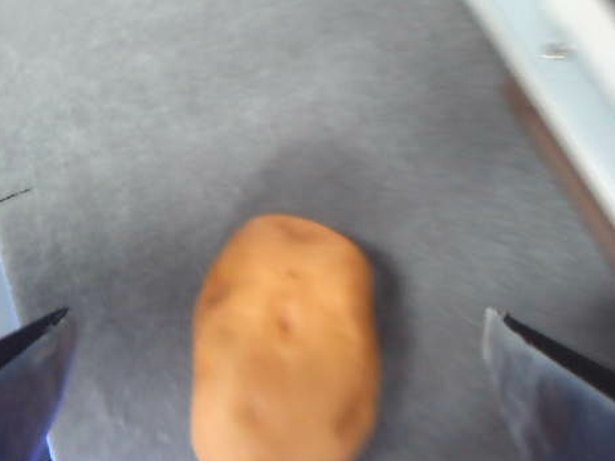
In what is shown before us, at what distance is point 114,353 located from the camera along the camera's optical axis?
0.240 metres

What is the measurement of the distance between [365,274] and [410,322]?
45 millimetres

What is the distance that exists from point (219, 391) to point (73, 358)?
90 millimetres

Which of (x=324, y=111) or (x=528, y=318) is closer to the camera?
(x=528, y=318)

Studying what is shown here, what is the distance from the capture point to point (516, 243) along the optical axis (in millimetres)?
237

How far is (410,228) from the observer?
24.2 centimetres

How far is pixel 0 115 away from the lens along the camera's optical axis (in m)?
0.272

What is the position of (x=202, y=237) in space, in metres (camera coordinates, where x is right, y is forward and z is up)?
(-0.044, 0.248, -0.003)

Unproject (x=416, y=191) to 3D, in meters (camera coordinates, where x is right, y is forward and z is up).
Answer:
(0.045, 0.245, 0.016)

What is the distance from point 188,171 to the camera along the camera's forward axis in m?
0.256

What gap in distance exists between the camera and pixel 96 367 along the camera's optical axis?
0.240 meters

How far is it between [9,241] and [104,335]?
6.1 centimetres

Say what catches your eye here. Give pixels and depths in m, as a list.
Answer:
- potato [285,349]: 0.179 m

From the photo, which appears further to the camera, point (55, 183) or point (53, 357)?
point (55, 183)

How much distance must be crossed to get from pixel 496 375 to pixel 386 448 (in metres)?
0.104

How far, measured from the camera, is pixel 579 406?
102 mm

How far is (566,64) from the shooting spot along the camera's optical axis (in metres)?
0.203

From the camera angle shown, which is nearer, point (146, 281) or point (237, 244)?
point (237, 244)
